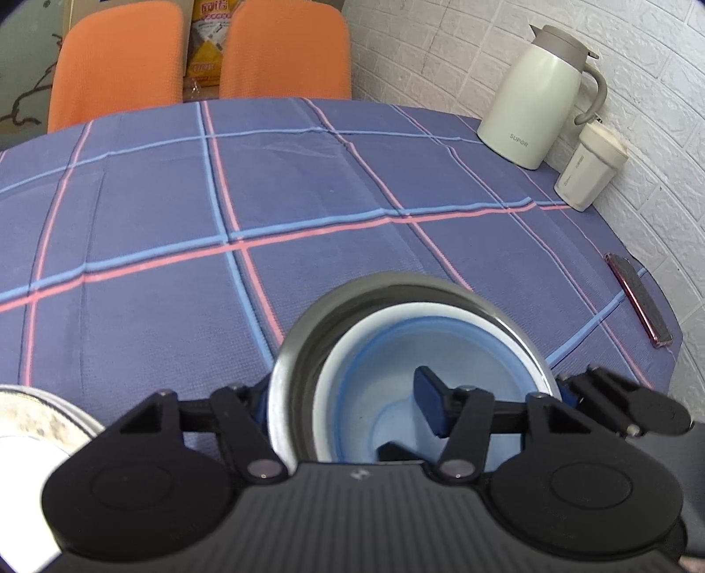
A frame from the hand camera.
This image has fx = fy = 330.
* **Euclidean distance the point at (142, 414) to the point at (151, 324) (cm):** 10.0
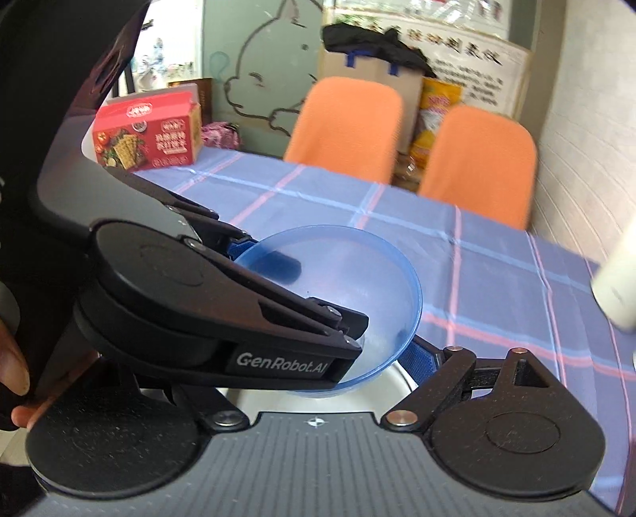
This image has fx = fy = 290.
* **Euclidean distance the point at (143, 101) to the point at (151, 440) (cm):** 64.2
